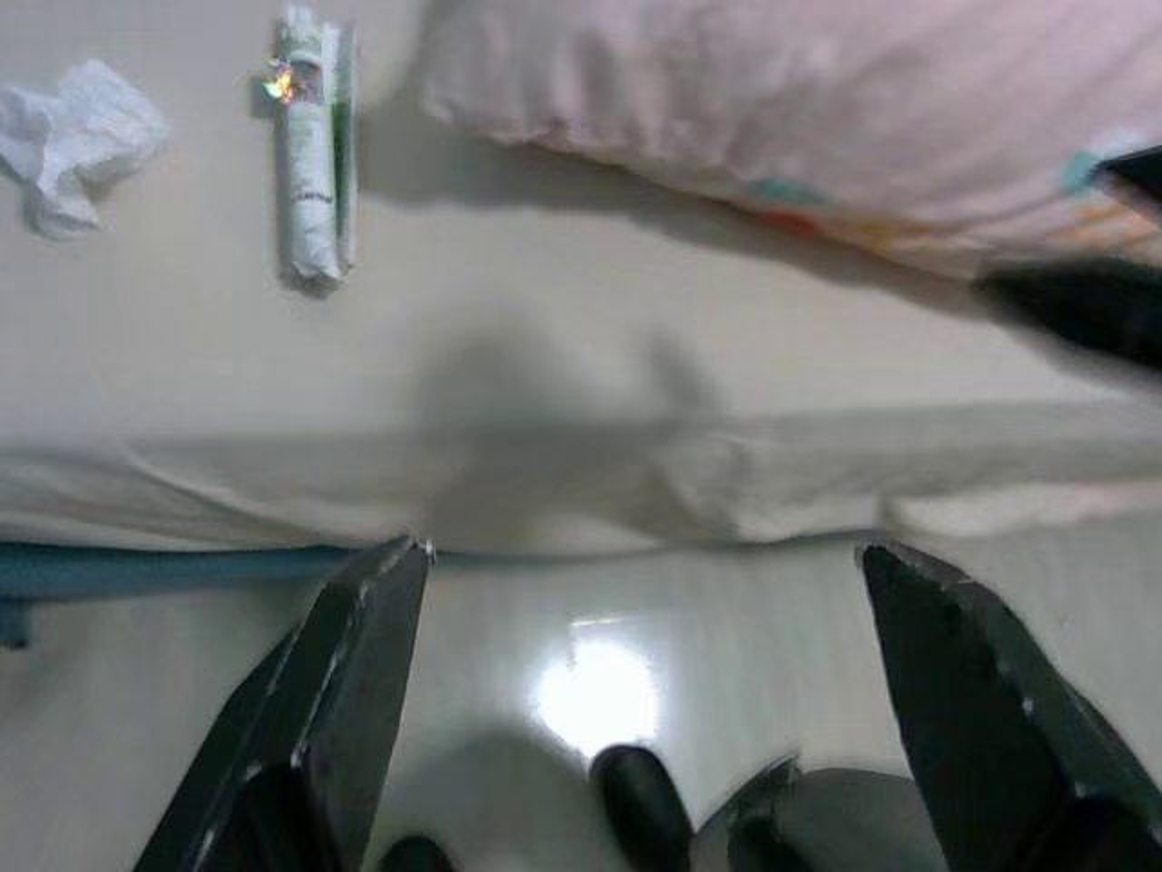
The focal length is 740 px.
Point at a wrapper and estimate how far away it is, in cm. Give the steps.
Pixel: (311, 149)
Edges: (275, 148), (356, 148)
Size in pixels = 356 - 275 = 81 px
Actual size ≈ 3.6 cm
Distance from the camera = focal length · actual size / size in pixels = 740 · 3.6 / 81 = 32.9 cm
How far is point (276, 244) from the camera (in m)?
0.33
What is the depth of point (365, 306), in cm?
32.8
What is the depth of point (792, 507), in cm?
51.1
